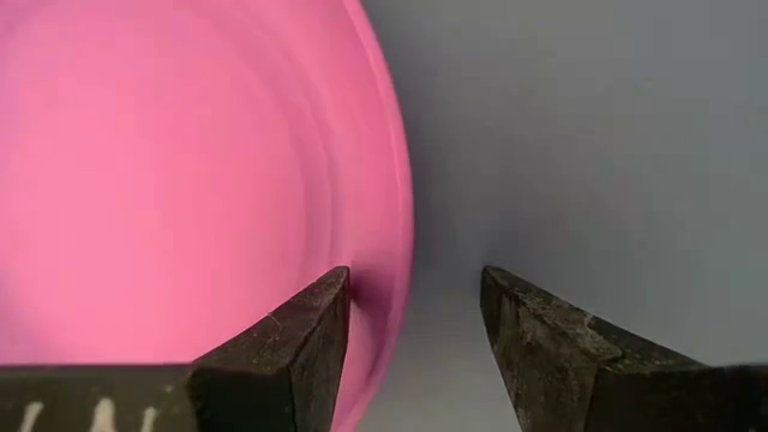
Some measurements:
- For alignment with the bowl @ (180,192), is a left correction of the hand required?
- Yes.
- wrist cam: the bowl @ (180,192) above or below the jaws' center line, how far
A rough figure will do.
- Up: 2 centimeters.
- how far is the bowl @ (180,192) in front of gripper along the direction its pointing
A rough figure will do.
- About 2 centimeters.
